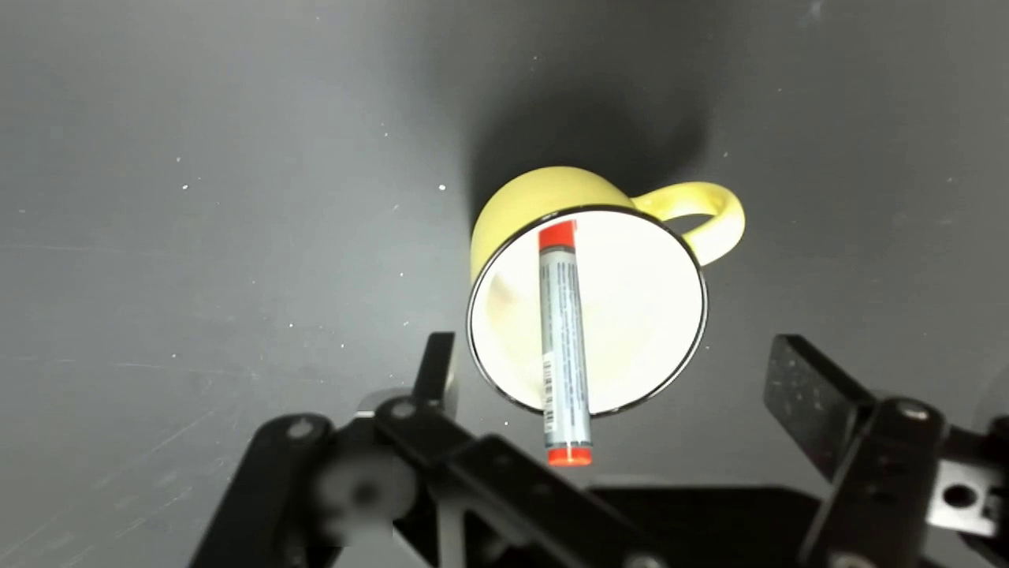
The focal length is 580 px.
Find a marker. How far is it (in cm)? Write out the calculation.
Position in the image: (563, 339)
Edges: (541, 346), (584, 343)
Size in the image = √((584 - 541)² + (346 - 343)²) = 43 px
True size ≈ 1.8 cm
Depth = focal length × true size / size in the image = 580 × 1.8 / 43 = 24.3 cm
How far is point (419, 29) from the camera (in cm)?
25.7
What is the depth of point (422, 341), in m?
0.33
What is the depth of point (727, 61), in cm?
27.6
